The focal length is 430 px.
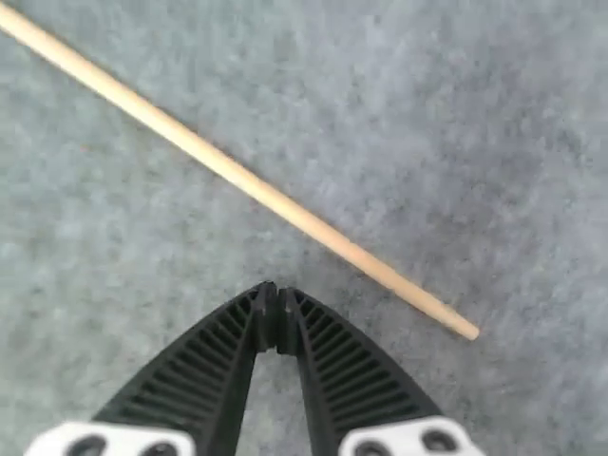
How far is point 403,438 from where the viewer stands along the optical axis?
0.238ft

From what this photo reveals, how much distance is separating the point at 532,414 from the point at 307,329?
0.100m

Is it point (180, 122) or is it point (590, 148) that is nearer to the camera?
point (180, 122)

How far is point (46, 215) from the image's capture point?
0.398 ft

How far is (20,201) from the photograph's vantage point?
4.73 inches

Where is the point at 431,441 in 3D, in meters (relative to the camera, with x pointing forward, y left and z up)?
(0.074, -0.020, -0.037)

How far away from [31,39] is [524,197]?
16.3 centimetres

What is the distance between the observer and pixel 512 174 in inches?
5.97

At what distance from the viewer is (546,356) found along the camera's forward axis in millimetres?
154

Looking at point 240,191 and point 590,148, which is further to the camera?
point 590,148

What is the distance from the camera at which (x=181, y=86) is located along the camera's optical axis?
12.9 cm

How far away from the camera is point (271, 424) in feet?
0.440

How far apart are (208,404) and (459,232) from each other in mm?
102

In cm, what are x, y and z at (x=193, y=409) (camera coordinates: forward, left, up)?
(7.9, 2.2, -3.3)

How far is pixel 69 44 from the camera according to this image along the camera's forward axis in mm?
122

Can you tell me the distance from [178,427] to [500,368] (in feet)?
0.386

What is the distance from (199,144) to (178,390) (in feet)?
0.242

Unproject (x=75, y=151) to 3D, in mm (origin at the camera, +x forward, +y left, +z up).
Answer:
(123, 68, 22)

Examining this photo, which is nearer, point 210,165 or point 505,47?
point 210,165

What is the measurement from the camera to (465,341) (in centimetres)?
14.8
